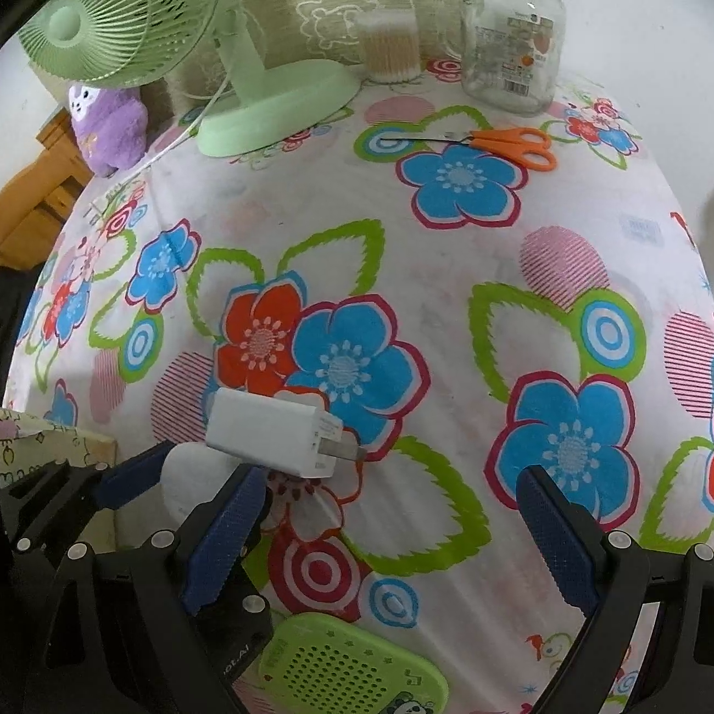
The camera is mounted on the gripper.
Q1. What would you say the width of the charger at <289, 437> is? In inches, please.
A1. I'd say 1.0 inches.

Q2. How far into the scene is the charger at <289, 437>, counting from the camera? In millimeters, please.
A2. 115 millimeters, roughly.

